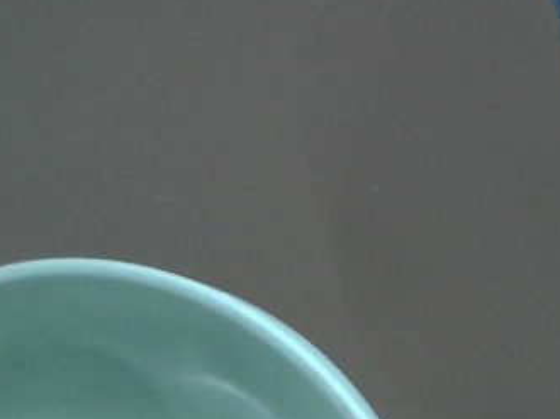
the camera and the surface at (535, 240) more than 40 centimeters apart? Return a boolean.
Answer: False
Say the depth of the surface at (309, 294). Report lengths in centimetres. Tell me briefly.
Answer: The range from the camera to the surface at (309, 294) is 25.4 centimeters.
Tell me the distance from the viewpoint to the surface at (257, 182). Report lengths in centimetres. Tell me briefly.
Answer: The distance between the lens and the surface at (257, 182) is 25.7 centimeters.
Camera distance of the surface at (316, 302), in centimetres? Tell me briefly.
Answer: Looking through the camera, the surface at (316, 302) is about 25.3 centimeters away.
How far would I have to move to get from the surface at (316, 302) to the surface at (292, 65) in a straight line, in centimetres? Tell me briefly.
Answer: Taking depth into account, the surface at (316, 302) and the surface at (292, 65) are 7.7 centimeters apart.
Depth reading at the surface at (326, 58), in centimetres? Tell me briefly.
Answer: From the viewpoint of this photo, the surface at (326, 58) is 24.6 centimeters away.
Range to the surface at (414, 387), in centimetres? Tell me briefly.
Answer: In this image, the depth of the surface at (414, 387) is roughly 24.4 centimeters.
